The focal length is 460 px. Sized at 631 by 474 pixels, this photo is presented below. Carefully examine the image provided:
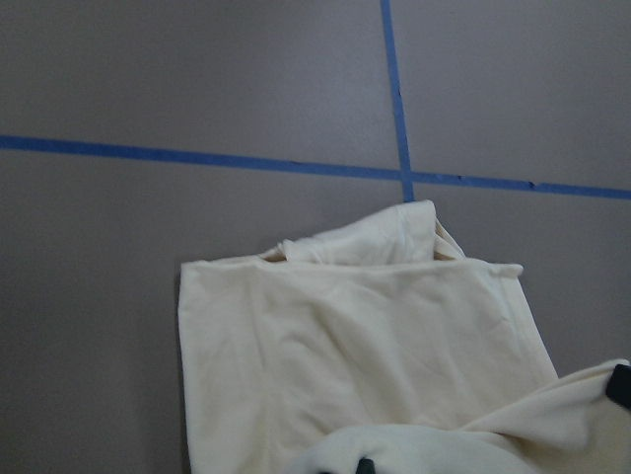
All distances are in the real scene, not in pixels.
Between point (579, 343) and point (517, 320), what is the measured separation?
0.067 metres

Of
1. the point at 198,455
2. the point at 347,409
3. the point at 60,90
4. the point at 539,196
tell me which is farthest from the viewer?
the point at 539,196

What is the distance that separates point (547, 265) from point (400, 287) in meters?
0.149

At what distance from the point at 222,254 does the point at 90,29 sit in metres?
0.210

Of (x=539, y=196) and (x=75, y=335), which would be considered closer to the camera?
(x=75, y=335)

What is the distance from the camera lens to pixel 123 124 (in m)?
0.347

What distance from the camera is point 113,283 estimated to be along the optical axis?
1.020 ft

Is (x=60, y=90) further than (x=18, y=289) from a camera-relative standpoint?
Yes

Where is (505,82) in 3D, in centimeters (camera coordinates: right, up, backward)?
(18.9, 15.7, -45.7)

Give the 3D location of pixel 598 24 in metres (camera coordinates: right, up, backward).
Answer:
(0.323, 0.246, -0.520)

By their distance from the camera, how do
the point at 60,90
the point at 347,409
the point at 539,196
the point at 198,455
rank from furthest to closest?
the point at 539,196 → the point at 60,90 → the point at 347,409 → the point at 198,455

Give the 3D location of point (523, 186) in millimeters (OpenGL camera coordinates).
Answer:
(192, 50, -425)

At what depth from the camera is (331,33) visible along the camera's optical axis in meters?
0.420

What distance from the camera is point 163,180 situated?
34.2 centimetres

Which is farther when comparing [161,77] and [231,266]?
[161,77]

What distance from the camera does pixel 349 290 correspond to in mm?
342

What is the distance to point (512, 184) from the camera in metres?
0.423

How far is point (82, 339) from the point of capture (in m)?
0.296

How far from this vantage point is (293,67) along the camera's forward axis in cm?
39.9

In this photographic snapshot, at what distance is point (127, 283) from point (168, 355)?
0.185 feet

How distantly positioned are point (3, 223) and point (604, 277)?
0.489 meters

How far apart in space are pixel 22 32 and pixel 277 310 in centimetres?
28.7

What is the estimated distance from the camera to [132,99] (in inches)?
13.94
